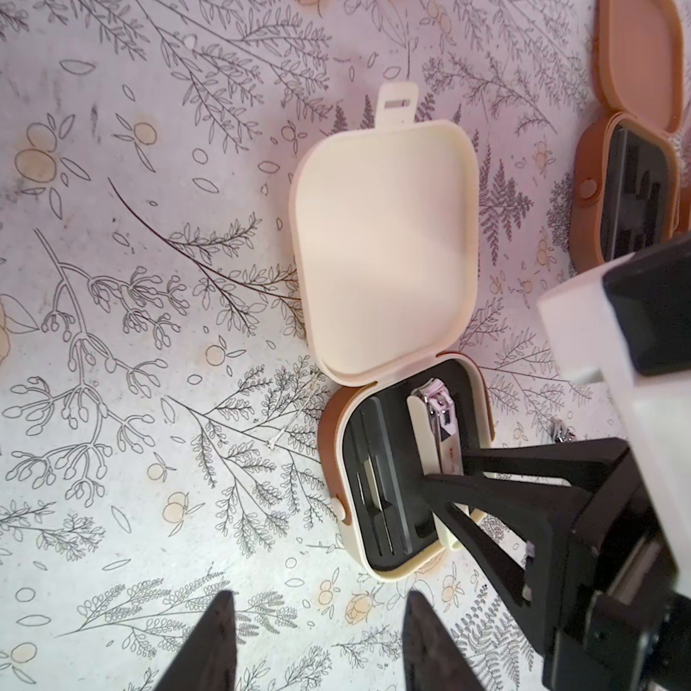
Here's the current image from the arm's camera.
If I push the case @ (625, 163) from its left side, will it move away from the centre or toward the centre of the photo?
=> away from the centre
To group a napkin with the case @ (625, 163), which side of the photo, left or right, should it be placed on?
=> right
